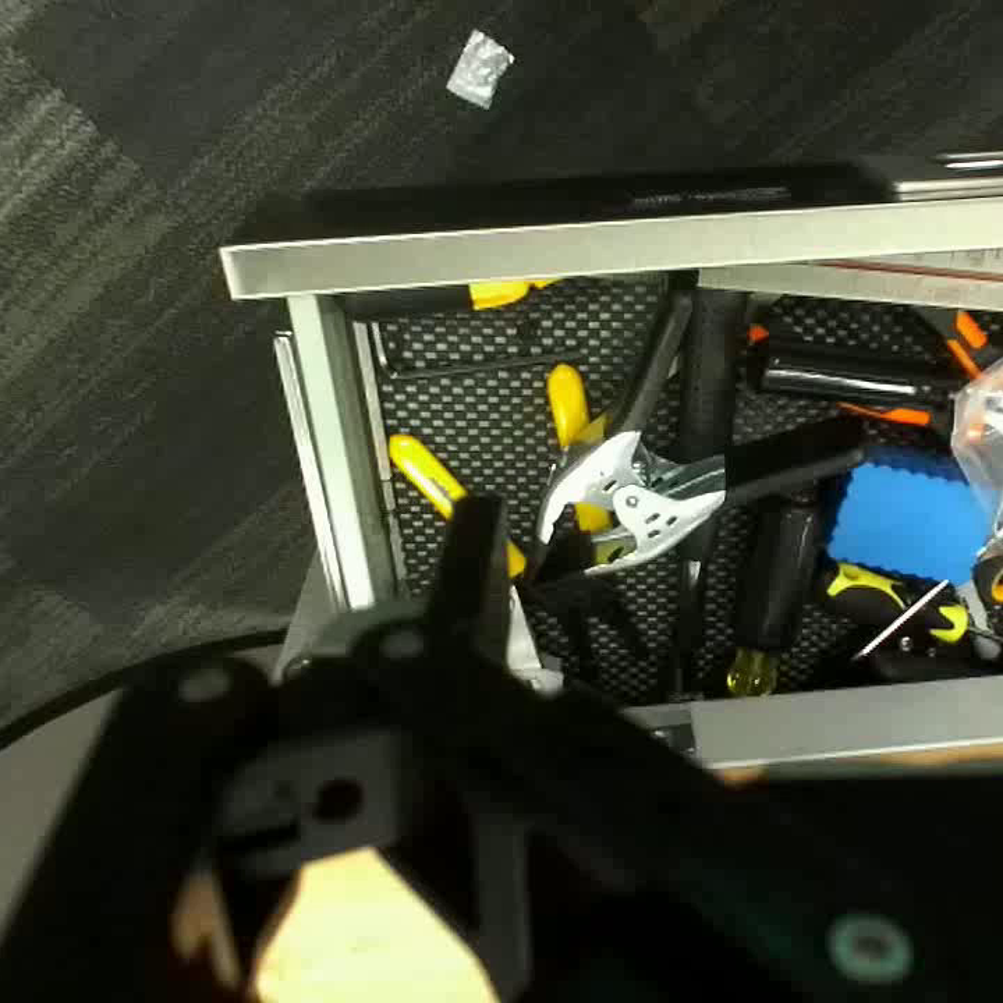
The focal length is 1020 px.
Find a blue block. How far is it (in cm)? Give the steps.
Pixel: (910, 520)
Endpoints: (843, 497), (988, 532)
Size in pixels = √((988 - 843)² + (532 - 497)²) = 149 px
Real size ≈ 6.6 cm
Distance from the camera = focal length · real size / size in pixels = 1020 · 6.6 / 149 = 45.2 cm
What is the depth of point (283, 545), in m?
1.34
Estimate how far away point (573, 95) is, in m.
1.11
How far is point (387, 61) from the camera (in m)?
1.09
